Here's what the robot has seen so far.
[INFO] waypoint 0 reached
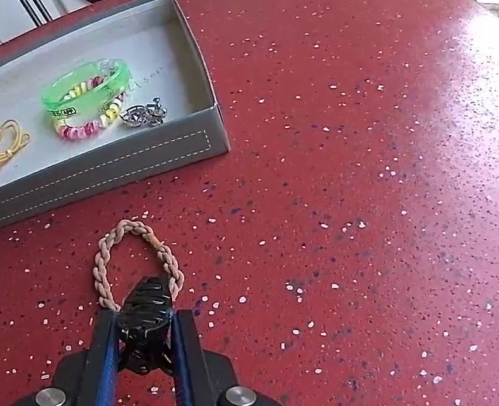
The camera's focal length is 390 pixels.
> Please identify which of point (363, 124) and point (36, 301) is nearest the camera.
point (36, 301)
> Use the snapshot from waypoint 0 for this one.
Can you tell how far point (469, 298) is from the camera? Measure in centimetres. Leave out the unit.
16.1
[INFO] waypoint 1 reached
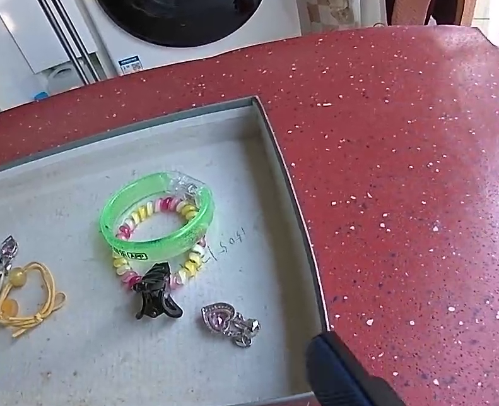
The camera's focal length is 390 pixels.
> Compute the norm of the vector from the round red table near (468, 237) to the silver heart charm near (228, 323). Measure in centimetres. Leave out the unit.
16.3
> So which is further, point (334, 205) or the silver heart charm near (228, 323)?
point (334, 205)
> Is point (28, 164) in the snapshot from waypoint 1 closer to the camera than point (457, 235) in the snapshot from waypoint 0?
nope
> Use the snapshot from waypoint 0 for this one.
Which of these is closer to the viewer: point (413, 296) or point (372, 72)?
point (413, 296)
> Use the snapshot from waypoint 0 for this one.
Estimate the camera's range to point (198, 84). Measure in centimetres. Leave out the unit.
27.3
